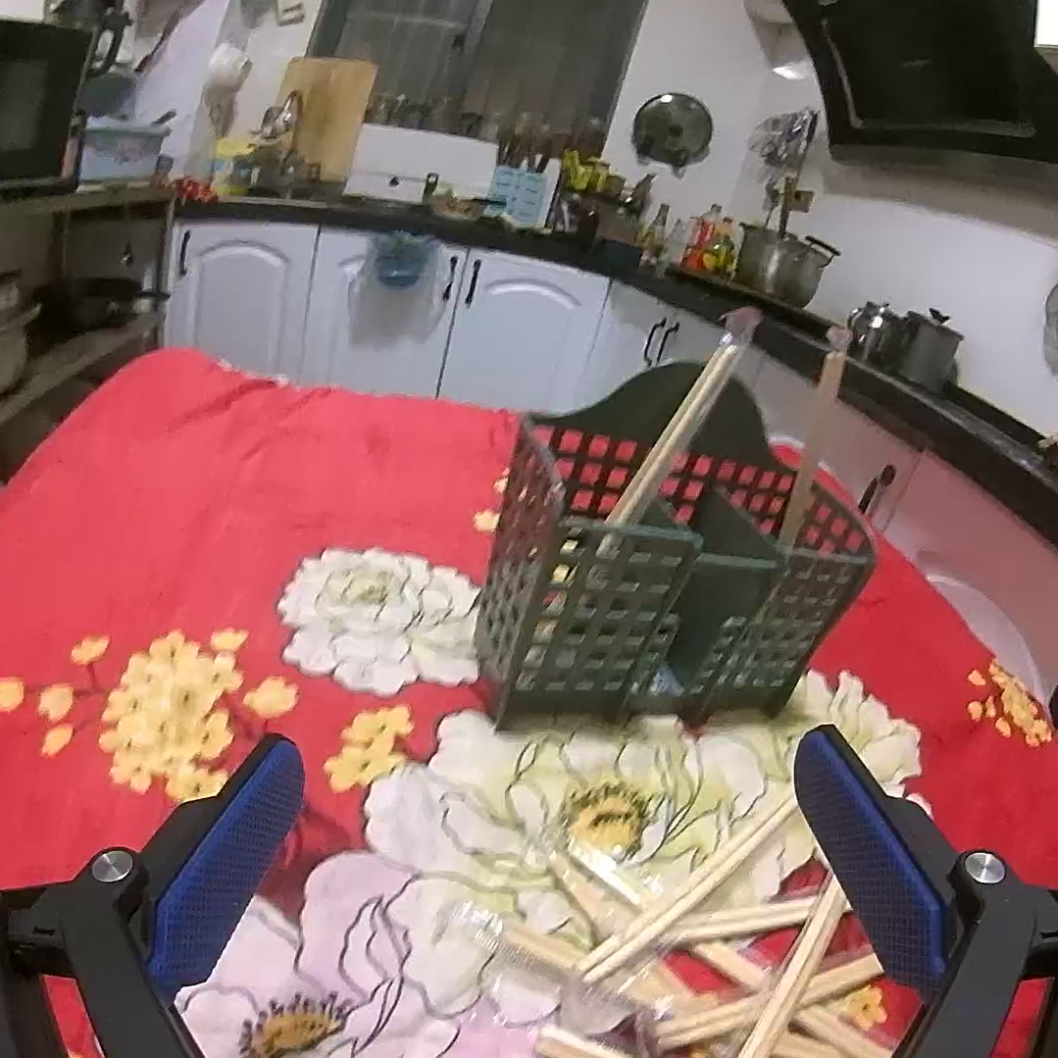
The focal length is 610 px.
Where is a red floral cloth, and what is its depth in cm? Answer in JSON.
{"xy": [184, 494], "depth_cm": 34.3}
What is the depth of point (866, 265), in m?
1.307
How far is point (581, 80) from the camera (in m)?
1.676
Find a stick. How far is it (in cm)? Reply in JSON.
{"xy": [560, 1048], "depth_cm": 14.8}
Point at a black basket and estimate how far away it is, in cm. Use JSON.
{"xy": [685, 610], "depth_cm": 26.9}
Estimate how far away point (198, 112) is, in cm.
122.7
